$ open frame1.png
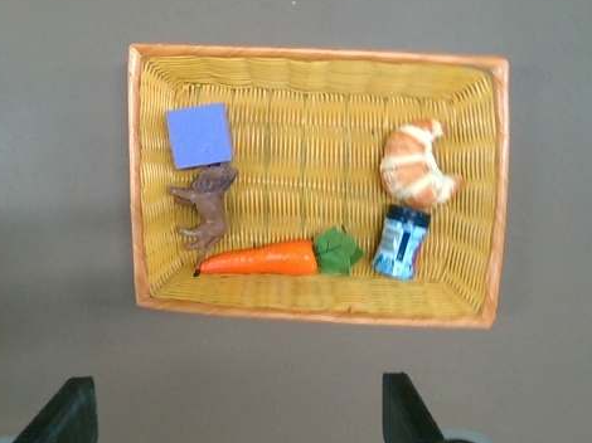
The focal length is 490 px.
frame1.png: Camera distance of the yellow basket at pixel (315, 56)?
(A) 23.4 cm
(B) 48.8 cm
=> B
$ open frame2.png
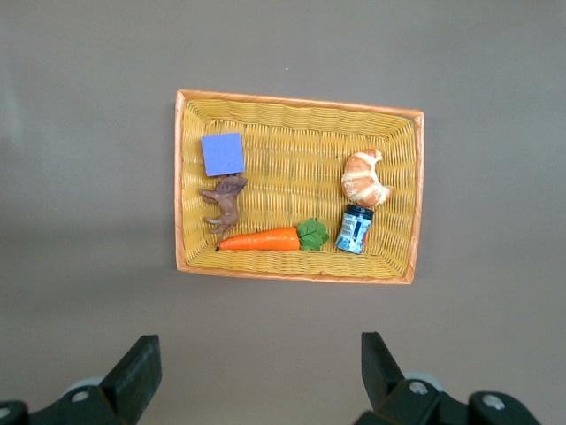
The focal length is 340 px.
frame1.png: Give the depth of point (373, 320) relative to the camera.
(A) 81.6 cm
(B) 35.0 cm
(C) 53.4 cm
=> C
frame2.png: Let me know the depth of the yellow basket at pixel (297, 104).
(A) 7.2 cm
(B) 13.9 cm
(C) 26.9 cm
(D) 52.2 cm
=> D
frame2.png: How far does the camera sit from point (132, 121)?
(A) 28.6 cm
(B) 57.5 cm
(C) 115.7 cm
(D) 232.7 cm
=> B
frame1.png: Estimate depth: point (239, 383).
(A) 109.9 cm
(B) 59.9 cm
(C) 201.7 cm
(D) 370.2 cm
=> B
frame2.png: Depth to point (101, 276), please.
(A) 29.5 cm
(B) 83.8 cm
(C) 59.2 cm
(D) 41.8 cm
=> C
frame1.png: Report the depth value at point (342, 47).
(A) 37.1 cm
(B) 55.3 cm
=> B
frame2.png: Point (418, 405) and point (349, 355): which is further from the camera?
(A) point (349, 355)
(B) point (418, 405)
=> A
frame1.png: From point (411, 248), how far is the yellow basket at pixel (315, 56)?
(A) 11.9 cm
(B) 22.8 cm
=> B
